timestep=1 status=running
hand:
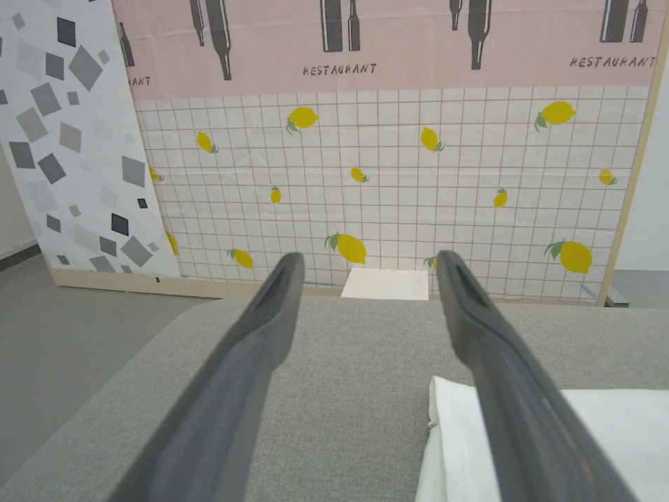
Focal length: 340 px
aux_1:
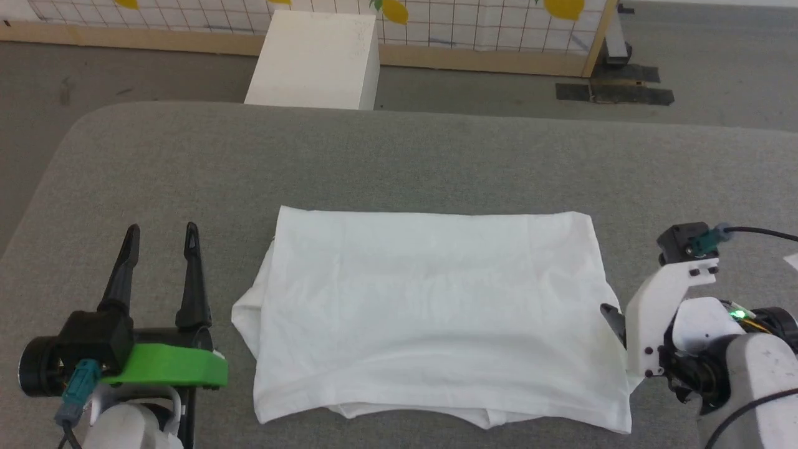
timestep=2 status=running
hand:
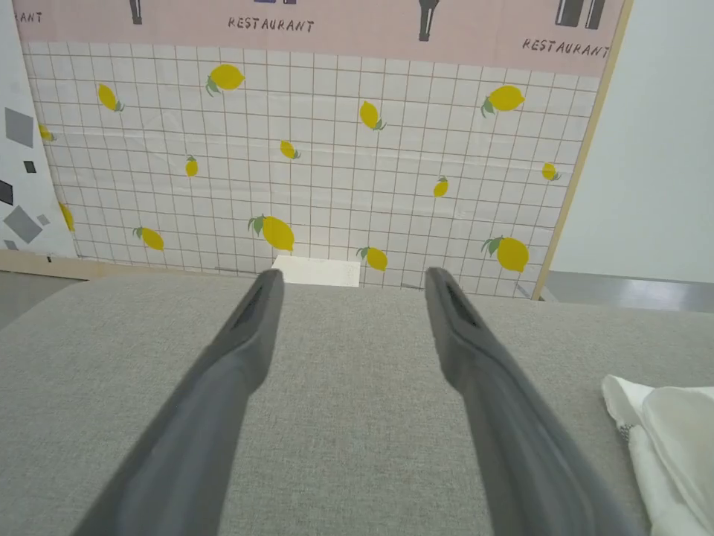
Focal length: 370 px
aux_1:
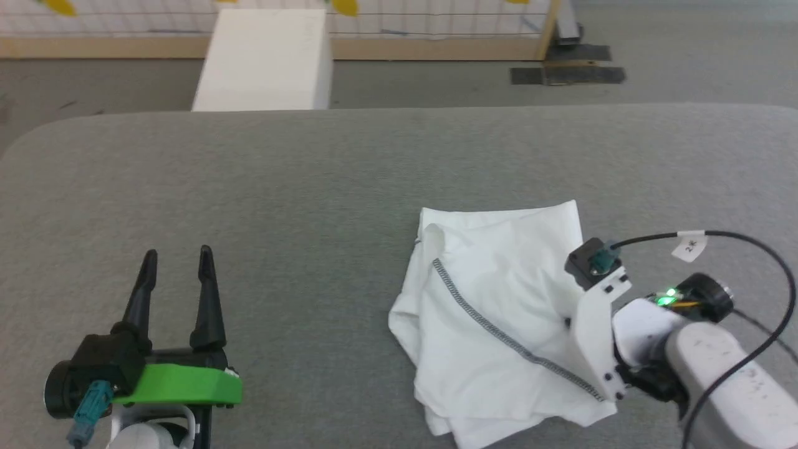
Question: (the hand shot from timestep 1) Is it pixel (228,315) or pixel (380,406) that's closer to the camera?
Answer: Pixel (380,406) is closest.

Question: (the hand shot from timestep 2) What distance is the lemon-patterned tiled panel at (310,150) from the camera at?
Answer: Its depth is about 0.833m.

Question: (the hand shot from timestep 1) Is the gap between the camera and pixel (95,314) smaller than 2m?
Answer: Yes

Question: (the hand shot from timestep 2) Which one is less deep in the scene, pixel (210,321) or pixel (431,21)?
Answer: Pixel (210,321) is the nearer one.

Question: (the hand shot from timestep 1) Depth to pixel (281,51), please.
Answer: Maybe 0.802m.

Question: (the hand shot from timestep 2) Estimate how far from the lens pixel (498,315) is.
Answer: The camera is 0.401m from pixel (498,315).

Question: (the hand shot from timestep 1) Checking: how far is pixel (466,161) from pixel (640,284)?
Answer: 0.757m or so.

